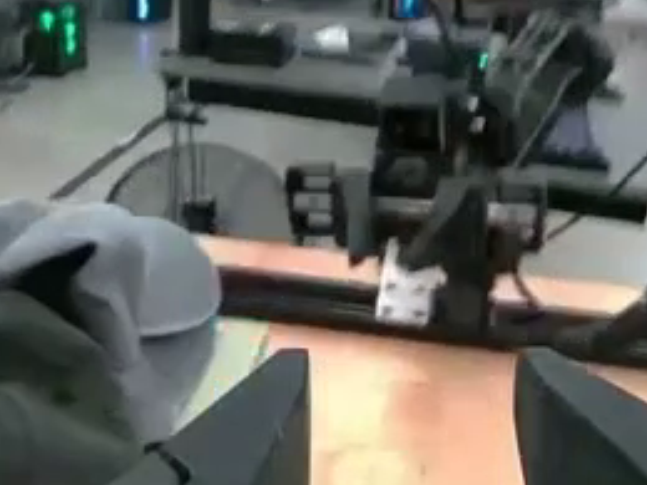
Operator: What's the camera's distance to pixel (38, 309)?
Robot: Around 30.1 cm
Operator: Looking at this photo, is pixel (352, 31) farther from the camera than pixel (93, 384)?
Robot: Yep
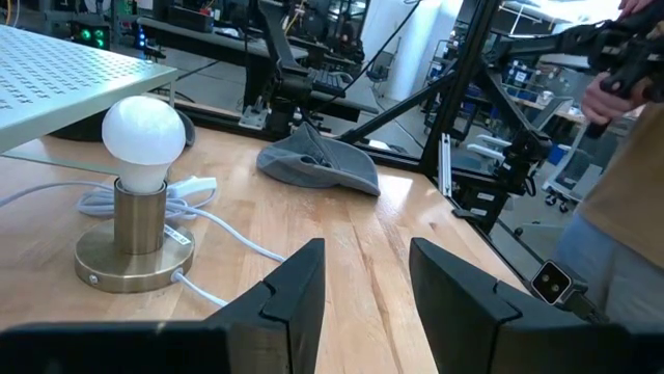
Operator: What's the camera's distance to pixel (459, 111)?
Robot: Around 75.7 cm
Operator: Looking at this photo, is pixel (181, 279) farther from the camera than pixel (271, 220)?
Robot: Nope
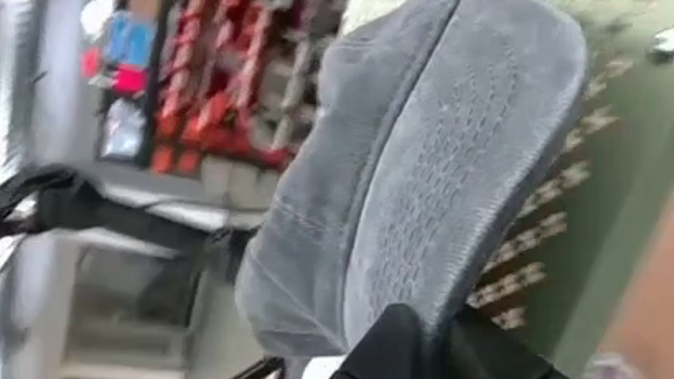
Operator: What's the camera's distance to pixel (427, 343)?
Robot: Around 9.3 cm
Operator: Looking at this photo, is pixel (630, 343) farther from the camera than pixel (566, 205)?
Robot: Yep
